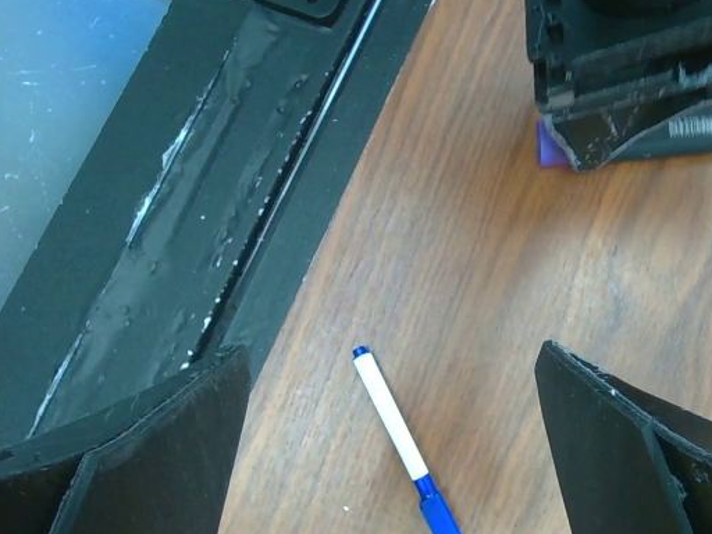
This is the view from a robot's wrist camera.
Prompt: What depth does the camera see pixel (52,509) at (mm)?
Response: Its depth is about 67 millimetres.

Prompt: Pixel (668,509) or pixel (665,223): which one is farther away from the camera?
Response: The more distant is pixel (665,223).

Prompt: What distance is pixel (28,512) from the camera at (mm)?
Response: Pixel (28,512) sits about 62 millimetres away.

Prompt: Okay, pixel (11,198) versus pixel (502,274): which one's closer to the camera?
Response: Pixel (502,274) is closer.

